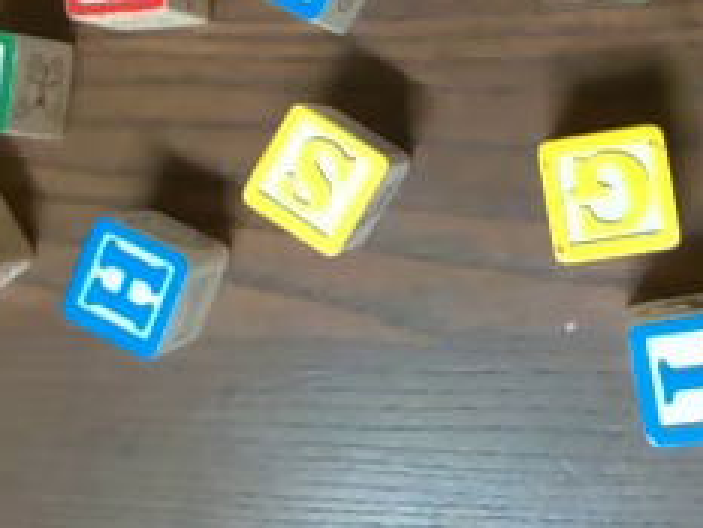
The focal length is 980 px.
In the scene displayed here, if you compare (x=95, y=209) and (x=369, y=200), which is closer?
(x=369, y=200)

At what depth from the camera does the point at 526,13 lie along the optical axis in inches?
10.30

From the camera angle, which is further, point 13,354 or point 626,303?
point 13,354

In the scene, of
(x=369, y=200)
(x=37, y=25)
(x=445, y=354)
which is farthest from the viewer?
(x=37, y=25)

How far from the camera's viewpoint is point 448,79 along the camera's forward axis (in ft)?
0.884

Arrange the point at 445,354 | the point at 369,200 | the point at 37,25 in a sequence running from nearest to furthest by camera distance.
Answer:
the point at 369,200 < the point at 445,354 < the point at 37,25

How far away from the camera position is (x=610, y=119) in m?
0.259

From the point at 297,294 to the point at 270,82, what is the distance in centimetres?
6.2

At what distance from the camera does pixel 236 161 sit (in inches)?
11.36

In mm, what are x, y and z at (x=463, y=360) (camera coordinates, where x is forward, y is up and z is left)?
(278, -27, -32)

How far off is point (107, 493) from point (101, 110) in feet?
0.386

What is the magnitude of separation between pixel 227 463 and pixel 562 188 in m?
0.134

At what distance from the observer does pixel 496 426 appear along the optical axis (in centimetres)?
27.7

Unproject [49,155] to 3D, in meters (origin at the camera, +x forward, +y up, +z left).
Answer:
(0.304, 0.034, 0.093)

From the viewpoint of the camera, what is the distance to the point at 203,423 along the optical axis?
301mm

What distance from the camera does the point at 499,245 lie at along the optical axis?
27.1cm

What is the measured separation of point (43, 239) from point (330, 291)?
0.306 ft

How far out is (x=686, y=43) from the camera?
25.2 cm

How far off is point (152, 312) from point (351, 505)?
81 mm

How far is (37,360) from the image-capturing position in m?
0.314

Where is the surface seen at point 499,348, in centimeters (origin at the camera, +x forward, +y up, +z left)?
(27.5, -2.3, -4.1)

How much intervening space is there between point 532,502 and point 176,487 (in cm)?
10.7

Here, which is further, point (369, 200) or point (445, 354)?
point (445, 354)
